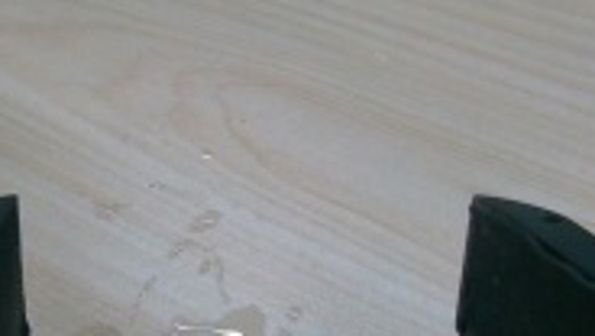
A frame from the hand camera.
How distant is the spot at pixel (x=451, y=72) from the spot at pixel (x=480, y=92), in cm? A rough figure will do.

I'd say 1 centimetre.

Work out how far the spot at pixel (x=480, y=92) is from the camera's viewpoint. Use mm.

That's 204 millimetres.

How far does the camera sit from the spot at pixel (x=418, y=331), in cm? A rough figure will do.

I'd estimate 15 centimetres.

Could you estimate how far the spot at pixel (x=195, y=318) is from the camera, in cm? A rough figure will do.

It's roughly 15 centimetres from the lens.

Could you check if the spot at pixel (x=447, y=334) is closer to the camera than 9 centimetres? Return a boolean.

False

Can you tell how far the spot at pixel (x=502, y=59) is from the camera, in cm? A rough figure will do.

Estimated at 21 centimetres.

